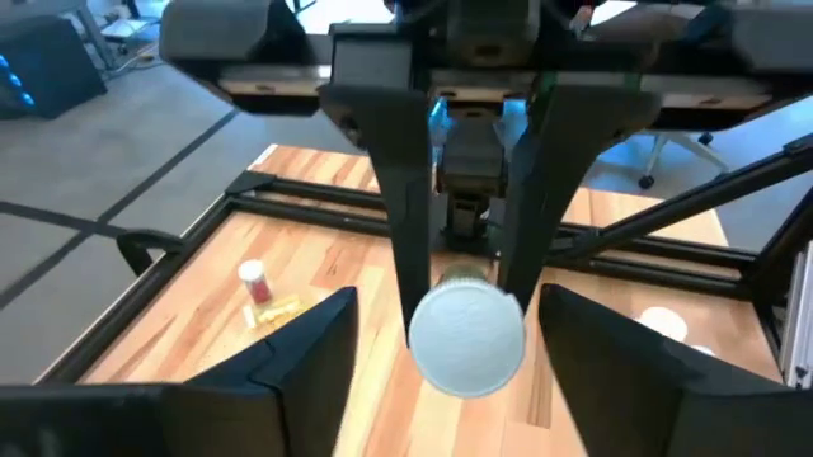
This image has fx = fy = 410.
Q1. The cap at pixel x=466, y=324 closer than 3 cm to the fingertips?
A1. yes

